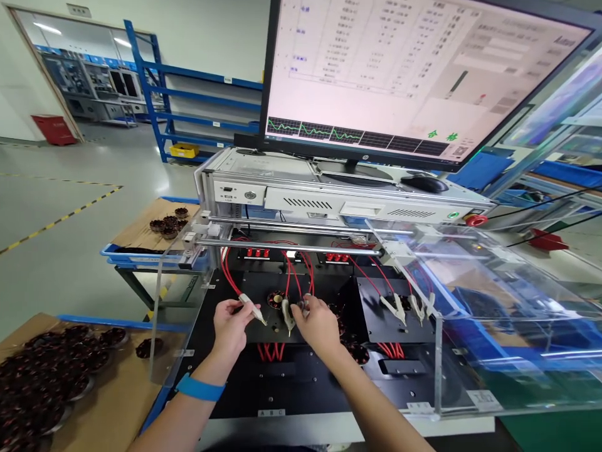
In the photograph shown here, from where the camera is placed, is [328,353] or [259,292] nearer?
[328,353]

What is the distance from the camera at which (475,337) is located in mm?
531

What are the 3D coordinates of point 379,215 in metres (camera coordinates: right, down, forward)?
(0.178, -0.032, 0.473)

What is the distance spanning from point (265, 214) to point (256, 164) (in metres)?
0.558

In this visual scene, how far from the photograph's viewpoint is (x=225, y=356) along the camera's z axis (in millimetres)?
292

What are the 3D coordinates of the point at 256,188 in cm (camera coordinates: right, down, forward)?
(-9.2, -10.3, 39.9)

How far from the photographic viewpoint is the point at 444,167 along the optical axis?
53.3 centimetres

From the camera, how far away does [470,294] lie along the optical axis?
649 millimetres

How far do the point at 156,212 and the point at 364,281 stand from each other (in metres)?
0.987

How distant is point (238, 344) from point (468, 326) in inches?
23.11

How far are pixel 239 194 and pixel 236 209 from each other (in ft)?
1.215

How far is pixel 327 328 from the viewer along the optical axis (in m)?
0.335

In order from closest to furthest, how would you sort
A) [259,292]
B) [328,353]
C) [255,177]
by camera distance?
[328,353] → [255,177] → [259,292]

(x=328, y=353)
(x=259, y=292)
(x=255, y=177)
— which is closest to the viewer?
(x=328, y=353)

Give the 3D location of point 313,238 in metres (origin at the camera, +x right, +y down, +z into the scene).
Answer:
(0.054, 0.077, 0.896)

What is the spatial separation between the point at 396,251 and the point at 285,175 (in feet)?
0.984

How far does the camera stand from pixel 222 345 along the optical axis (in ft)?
0.999

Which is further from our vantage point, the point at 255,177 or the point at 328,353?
the point at 255,177

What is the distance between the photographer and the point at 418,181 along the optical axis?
0.511 metres

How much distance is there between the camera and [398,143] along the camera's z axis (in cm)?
47.3

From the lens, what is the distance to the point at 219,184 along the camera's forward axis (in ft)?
1.264

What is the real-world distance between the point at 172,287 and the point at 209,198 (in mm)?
1233
